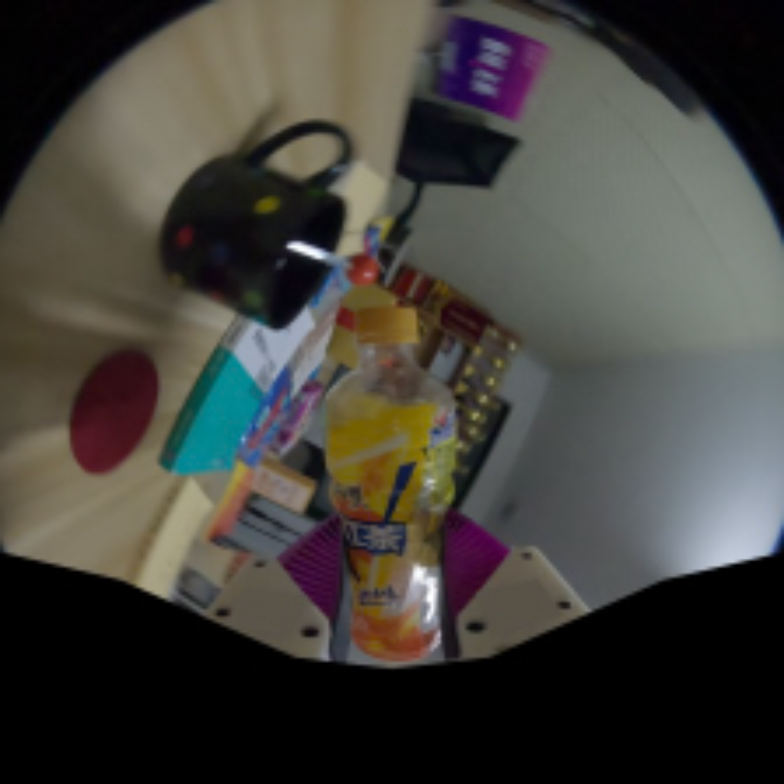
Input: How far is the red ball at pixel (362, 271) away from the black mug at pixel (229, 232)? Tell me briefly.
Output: Estimated: 105 millimetres.
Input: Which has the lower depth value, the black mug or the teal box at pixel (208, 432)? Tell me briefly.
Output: The black mug, I think.
